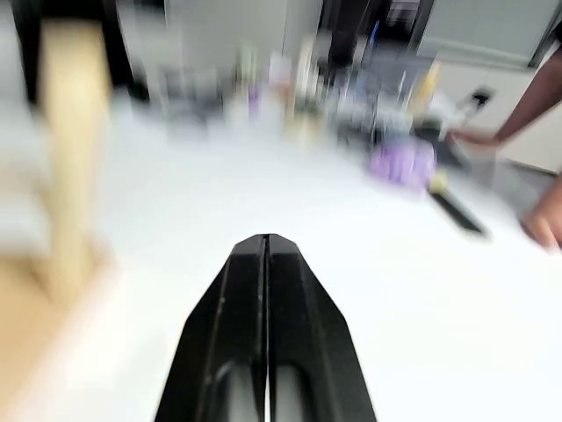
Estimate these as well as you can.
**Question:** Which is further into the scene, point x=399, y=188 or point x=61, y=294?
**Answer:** point x=399, y=188

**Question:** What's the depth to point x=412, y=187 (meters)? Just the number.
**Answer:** 0.51

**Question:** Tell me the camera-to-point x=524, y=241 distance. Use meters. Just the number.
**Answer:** 0.44

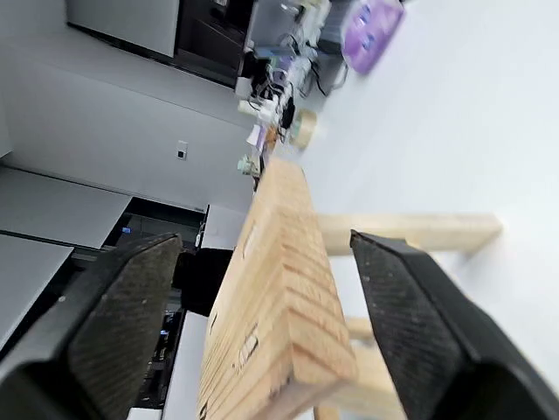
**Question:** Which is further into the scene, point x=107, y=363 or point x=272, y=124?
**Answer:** point x=272, y=124

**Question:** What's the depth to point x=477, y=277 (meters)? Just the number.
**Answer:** 0.25

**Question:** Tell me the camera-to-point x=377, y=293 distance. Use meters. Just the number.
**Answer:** 0.08

